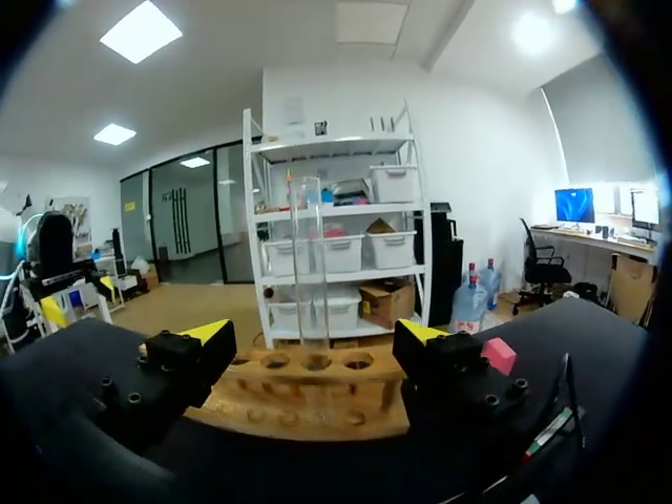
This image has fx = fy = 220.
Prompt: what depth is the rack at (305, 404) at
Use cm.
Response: about 16.9 centimeters

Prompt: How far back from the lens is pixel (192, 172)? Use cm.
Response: about 315.2 centimeters

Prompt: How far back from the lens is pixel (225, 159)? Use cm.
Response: about 308.9 centimeters

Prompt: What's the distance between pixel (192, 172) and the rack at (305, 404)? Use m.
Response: about 3.927 meters

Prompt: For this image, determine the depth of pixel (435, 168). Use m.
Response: about 1.741 meters

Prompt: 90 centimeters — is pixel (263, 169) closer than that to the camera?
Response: no

